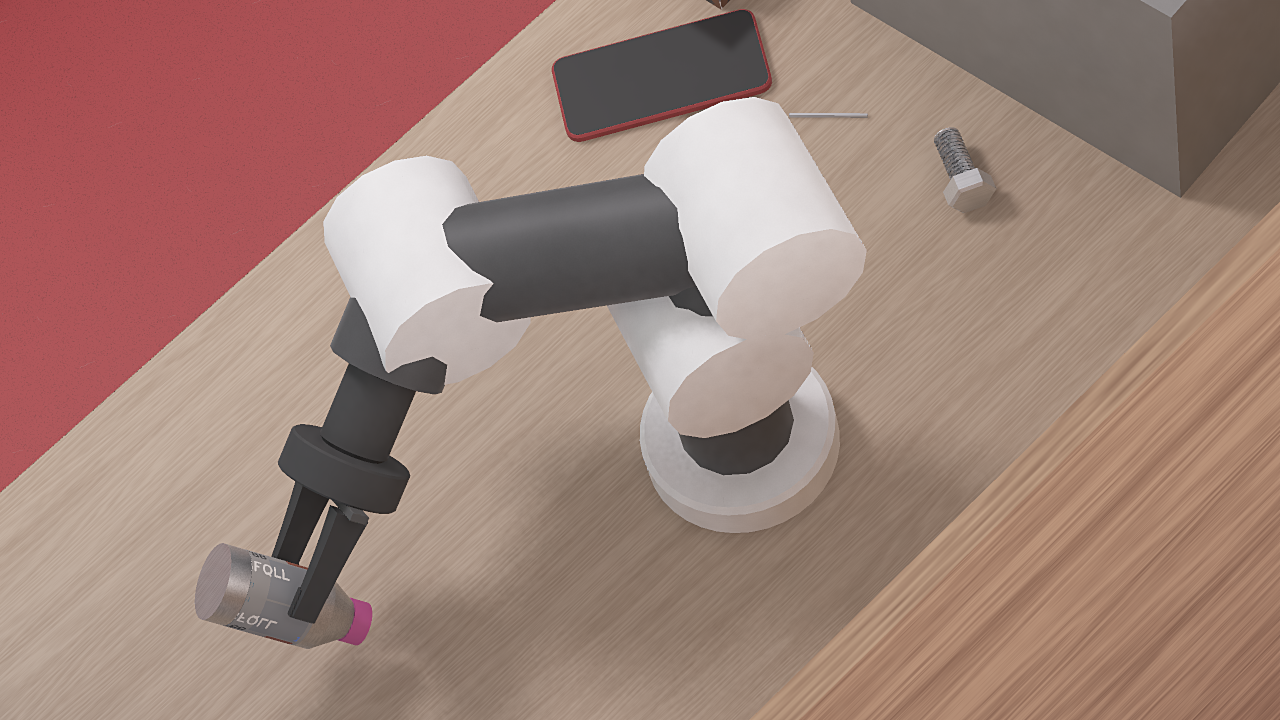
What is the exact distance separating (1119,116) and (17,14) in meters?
1.55

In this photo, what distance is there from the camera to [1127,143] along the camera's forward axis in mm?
2328

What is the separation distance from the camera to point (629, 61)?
2.46 m

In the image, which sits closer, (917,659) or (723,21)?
(917,659)

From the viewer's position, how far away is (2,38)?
347.6cm

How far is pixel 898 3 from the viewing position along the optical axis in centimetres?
241.1

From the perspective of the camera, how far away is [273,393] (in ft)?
7.82

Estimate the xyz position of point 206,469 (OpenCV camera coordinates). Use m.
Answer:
(-0.309, 0.078, 2.361)

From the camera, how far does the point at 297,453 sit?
2161mm

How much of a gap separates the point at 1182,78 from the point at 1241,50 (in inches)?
3.15

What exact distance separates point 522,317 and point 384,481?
14.2 cm

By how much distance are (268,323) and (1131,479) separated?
2.449ft

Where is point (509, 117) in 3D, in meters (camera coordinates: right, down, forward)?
(-0.097, -0.180, 2.467)

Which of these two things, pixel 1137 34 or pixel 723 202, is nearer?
pixel 723 202

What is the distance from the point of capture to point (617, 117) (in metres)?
2.44

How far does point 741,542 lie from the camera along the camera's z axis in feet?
7.42

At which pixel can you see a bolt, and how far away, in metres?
(962, 173), 2.339 metres

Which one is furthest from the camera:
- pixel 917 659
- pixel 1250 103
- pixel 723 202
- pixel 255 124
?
pixel 255 124
